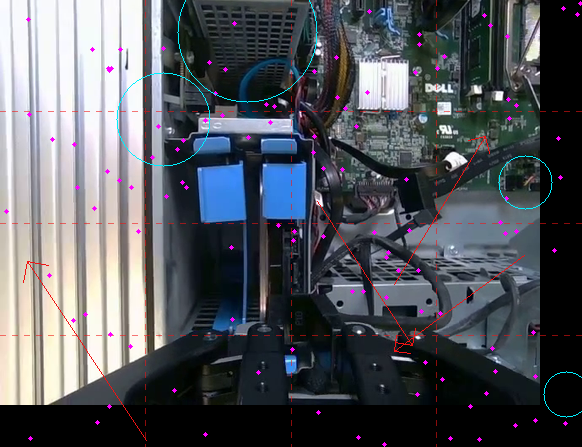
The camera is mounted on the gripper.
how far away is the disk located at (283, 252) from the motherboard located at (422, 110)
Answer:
About 214mm.
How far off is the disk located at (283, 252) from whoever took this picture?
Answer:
Close to 162mm.
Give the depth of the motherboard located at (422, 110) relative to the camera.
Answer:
I'd estimate 294mm.
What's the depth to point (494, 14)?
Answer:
I'd estimate 273mm.
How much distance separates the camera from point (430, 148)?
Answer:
Point (430, 148) sits about 297mm away.
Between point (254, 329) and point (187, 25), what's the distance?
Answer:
Best guess: 147mm.
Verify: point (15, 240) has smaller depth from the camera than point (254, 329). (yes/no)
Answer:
no
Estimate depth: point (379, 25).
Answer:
That's 289mm.
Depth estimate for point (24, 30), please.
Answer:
Roughly 295mm from the viewpoint.
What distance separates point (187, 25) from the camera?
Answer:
Approximately 166mm.
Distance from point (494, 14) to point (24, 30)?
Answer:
About 405mm, straight-line.
